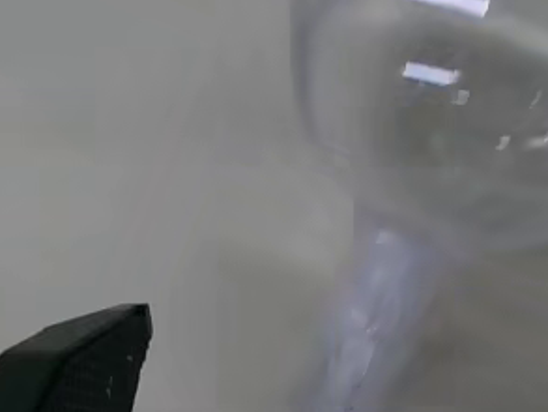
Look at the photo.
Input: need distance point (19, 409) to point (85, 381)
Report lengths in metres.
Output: Straight line: 0.012 m.
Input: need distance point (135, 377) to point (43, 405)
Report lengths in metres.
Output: Straight line: 0.031 m.
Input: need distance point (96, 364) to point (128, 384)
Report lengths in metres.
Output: Straight line: 0.015 m.
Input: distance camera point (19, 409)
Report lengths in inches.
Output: Around 2.6 in.
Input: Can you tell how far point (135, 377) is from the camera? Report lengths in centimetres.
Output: Maybe 9.8 cm.
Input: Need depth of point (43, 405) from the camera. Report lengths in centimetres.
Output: I'd say 6.7 cm.
